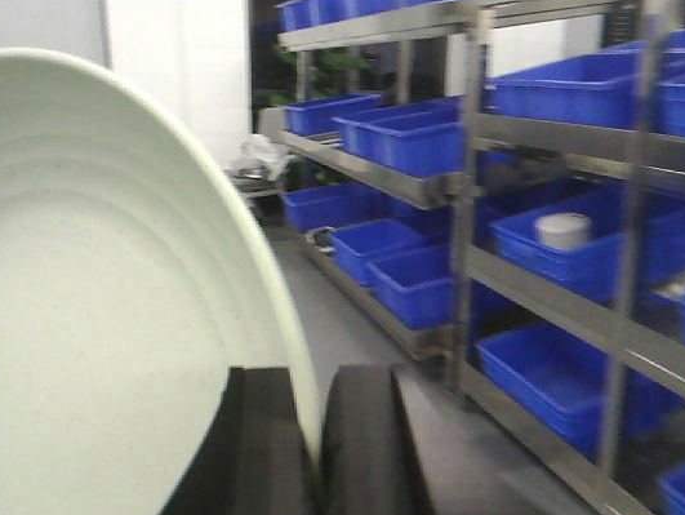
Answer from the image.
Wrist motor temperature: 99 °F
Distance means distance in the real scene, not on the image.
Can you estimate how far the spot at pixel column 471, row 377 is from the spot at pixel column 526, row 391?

0.31 metres

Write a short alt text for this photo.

A pale round object looms in front of metal shelves holding blue bins.

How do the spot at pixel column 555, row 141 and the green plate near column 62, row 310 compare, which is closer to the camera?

The green plate near column 62, row 310

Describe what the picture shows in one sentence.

A pale, smooth, curved object fills the left side up close, with dark gripper parts at the bottom and blurry racks of blue plastic bins along a grey floor behind.

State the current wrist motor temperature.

99 °F

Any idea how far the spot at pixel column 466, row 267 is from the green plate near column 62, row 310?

2.02 metres

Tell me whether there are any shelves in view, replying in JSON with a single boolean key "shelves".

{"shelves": true}

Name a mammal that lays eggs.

The platypus

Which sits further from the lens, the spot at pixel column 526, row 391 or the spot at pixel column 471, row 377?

The spot at pixel column 471, row 377

